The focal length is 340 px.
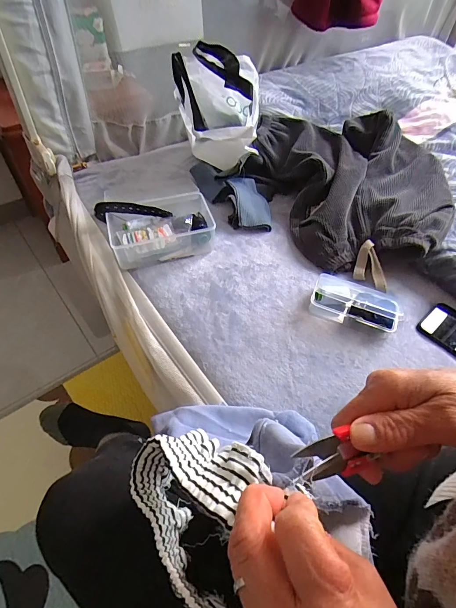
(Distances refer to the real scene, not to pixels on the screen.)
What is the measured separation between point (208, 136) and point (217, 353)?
39.7 cm

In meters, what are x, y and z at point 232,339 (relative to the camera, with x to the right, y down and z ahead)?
(0.007, 0.052, 0.497)

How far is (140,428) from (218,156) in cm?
55.5

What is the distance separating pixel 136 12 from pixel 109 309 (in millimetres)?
1129

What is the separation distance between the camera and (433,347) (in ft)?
1.63

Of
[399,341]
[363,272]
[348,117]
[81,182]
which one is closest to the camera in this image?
[399,341]

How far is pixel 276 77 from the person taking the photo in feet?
2.67

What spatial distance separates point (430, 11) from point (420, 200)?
100.0 cm

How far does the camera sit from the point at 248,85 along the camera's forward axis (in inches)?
24.38

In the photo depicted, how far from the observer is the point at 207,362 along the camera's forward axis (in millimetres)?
482

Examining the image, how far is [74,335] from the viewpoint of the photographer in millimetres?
1012

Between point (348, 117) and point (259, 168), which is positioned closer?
point (259, 168)

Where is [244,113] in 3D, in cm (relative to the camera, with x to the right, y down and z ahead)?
(3.6, -40.9, 73.1)

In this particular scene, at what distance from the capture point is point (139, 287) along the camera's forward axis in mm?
558

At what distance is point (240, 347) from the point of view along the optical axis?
48.9 centimetres

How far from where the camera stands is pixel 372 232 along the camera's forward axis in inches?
23.33

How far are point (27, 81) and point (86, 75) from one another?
51.6 cm

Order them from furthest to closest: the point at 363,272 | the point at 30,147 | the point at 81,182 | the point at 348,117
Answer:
the point at 348,117, the point at 81,182, the point at 30,147, the point at 363,272

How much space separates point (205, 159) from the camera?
0.69m

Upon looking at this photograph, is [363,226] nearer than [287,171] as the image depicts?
Yes

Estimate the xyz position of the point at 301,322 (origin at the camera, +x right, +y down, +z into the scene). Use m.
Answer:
(0.111, 0.027, 0.511)

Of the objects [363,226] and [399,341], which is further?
[363,226]

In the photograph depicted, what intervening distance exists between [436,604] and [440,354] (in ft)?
1.18
